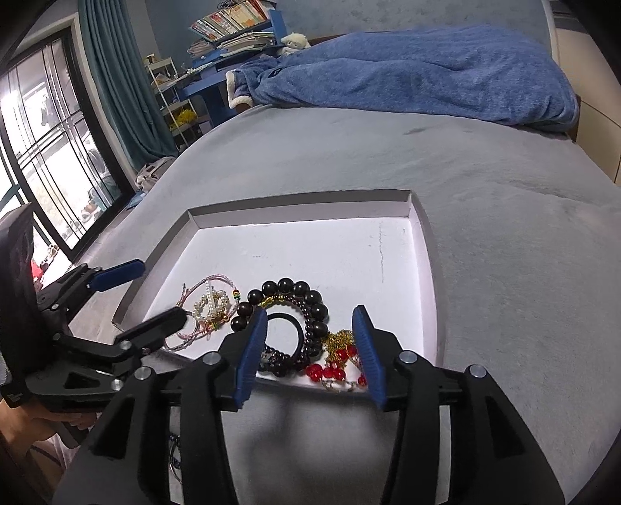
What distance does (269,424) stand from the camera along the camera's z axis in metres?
0.133

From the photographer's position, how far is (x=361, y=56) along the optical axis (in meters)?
0.719

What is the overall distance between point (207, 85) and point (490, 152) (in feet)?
5.173

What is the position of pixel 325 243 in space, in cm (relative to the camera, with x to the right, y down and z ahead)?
(1.8, -1.1, 24.4)

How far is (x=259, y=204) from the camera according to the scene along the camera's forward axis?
27.6 centimetres

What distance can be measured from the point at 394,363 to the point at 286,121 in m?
0.773

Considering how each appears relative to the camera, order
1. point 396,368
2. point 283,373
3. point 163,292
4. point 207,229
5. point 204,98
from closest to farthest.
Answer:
point 396,368 → point 283,373 → point 163,292 → point 207,229 → point 204,98

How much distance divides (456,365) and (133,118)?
7.209 feet

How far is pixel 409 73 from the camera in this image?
57.3 cm

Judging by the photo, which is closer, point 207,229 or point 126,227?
point 207,229

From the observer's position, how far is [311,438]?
4.82 inches

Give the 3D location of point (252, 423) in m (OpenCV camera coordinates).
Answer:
(-0.039, 0.120, 0.135)

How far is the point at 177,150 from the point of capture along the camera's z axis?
1.761 metres

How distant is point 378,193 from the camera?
233 mm

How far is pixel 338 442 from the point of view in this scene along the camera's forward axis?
0.117 metres

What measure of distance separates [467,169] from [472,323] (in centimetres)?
27.7

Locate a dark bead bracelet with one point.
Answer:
[306,303]

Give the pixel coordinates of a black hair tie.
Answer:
[285,330]

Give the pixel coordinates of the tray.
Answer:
(422, 232)

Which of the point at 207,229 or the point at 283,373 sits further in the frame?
the point at 207,229
